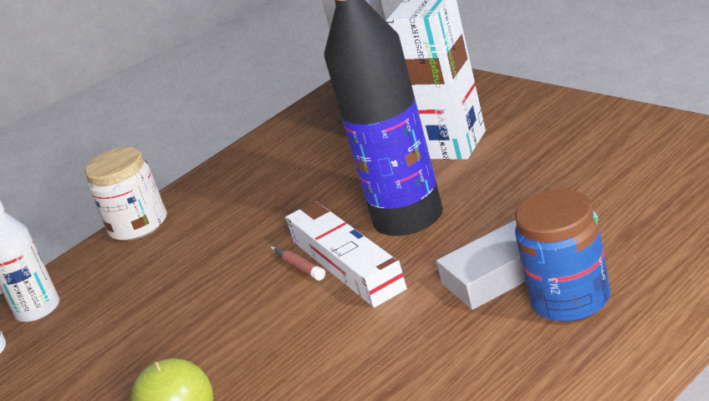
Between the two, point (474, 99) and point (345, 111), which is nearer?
point (345, 111)

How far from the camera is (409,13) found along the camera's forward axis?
4.924 ft

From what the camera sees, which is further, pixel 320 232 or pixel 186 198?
pixel 186 198

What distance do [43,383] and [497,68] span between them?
2.001m

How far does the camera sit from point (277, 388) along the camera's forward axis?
127.0cm

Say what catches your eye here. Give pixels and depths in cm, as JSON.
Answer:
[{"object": "box", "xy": [440, 76], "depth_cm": 151.7}, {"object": "marker", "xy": [300, 263], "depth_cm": 143.7}]

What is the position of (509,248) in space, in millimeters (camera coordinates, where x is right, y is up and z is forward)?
(168, -52, 1320)

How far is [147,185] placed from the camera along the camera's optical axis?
5.224 ft

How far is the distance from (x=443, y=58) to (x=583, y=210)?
370 millimetres

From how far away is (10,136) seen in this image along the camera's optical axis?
141.50 inches

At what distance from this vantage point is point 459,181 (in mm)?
1531

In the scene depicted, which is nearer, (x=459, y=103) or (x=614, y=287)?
(x=614, y=287)

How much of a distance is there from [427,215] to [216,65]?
90.61 inches

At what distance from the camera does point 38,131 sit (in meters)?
3.573

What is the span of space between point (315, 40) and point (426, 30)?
217.1 cm

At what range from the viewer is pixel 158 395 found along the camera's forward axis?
3.925 feet

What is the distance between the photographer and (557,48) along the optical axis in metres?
3.184

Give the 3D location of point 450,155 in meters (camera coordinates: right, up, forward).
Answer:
(0.124, 0.058, 1.581)
